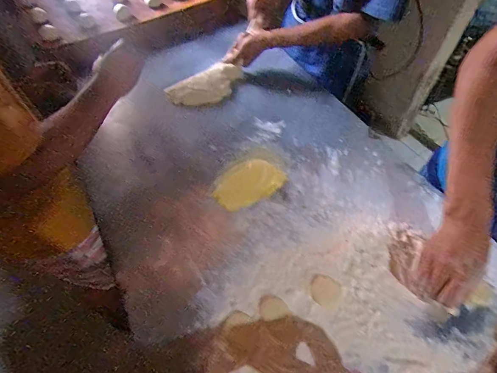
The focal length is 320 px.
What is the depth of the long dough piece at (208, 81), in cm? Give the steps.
Endpoints: (171, 102), (242, 67)
Actual size ≈ 20.6 cm
Size in pixels = √((242 − 171)² + (102 − 67)²) = 79 px
Depth = focal length × actual size / size in pixels = 320 × 20.6 / 79 = 83.4 cm
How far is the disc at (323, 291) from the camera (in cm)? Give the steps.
Endpoints: (309, 282), (339, 301)
Actual size ≈ 5.9 cm
Size in pixels = √((339 − 309)² + (301 − 282)²) = 36 px
Depth = focal length × actual size / size in pixels = 320 × 5.9 / 36 = 52.4 cm
